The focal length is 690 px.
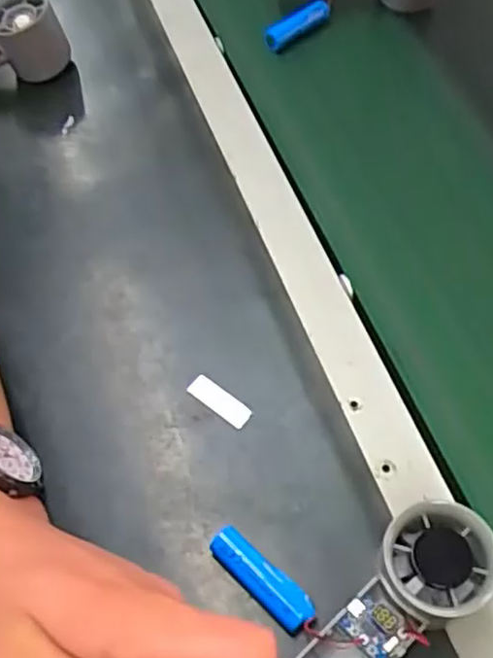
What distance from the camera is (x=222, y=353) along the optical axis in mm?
469

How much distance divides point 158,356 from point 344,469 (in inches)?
5.73

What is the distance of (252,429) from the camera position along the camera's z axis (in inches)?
17.37

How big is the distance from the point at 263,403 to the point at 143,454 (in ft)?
0.275

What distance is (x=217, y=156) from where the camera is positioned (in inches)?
21.95

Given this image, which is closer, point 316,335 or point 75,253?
point 316,335

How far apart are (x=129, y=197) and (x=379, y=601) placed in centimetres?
35.7

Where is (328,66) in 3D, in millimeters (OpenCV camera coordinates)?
(72, -230, 619)

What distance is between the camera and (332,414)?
44.5cm

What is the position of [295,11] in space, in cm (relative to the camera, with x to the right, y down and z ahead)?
(4.5, -29.1, 64.8)

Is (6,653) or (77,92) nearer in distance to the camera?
(6,653)

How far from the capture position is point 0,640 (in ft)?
0.726

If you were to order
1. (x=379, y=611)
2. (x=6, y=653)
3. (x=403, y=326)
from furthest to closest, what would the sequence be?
(x=403, y=326) → (x=379, y=611) → (x=6, y=653)

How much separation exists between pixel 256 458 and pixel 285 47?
39.4cm

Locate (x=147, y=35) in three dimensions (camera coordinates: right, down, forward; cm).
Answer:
(-9.4, -27.6, 65.9)

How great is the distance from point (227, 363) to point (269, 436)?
6.0 cm

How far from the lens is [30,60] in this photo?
0.597 metres

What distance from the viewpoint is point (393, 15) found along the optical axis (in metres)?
0.671

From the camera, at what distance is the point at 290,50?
63.4cm

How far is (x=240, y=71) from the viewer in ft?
2.046

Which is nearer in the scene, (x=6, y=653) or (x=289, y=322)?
(x=6, y=653)

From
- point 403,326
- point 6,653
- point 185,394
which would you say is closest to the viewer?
point 6,653

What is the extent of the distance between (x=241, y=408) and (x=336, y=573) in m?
0.116
